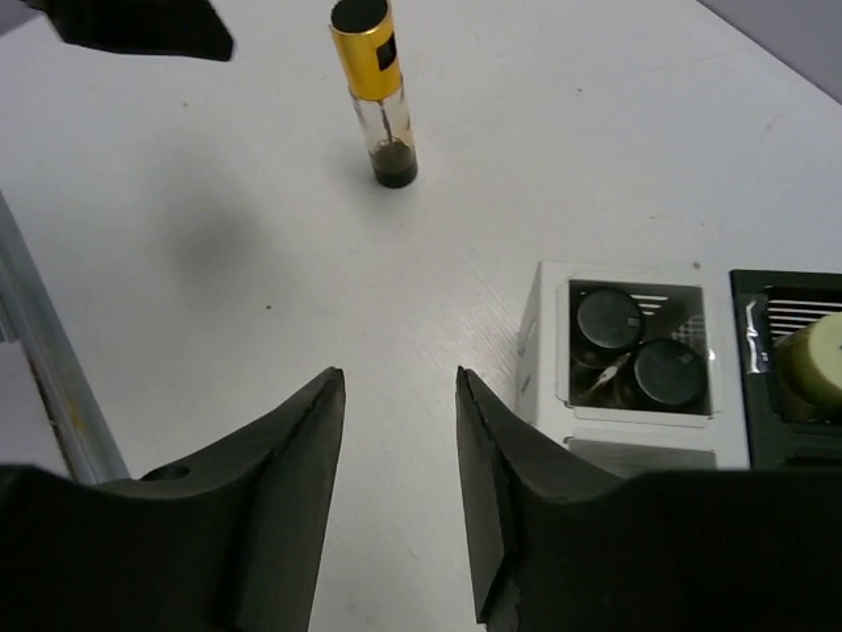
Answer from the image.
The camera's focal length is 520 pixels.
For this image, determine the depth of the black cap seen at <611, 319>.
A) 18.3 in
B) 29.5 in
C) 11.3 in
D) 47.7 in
C)
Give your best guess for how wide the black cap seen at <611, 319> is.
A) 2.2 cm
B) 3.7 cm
B)
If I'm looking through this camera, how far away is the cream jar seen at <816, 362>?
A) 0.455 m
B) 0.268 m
B)
